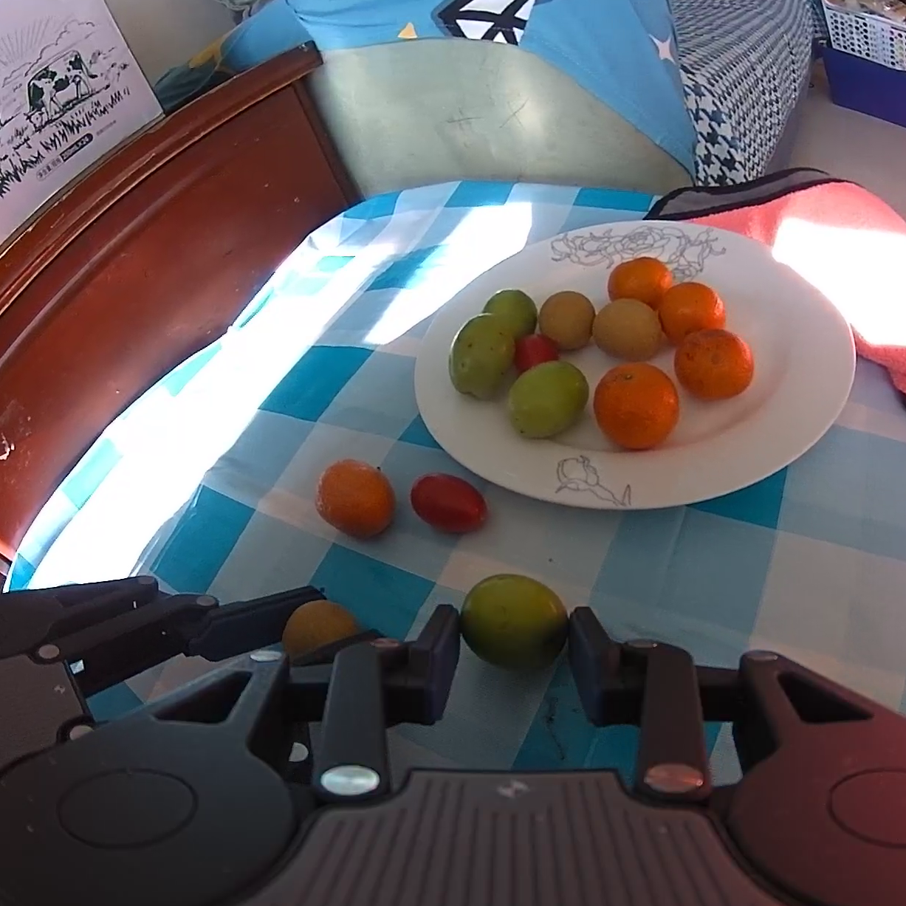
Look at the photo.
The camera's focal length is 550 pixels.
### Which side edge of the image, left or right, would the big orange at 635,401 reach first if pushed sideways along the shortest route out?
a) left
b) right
b) right

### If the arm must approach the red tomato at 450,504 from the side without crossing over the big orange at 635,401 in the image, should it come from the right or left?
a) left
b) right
a) left

